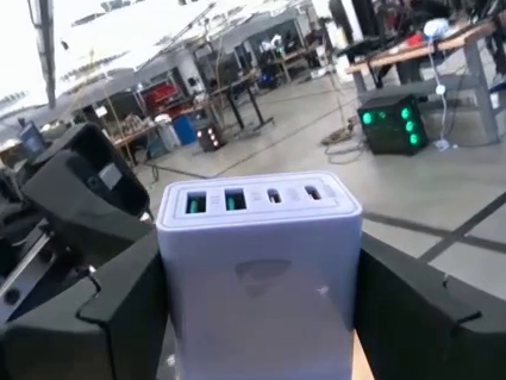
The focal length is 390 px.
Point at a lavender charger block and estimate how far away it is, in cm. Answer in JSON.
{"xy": [258, 279], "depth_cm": 8.9}
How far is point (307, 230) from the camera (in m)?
0.085
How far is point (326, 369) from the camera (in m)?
0.099
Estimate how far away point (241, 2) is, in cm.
563.9
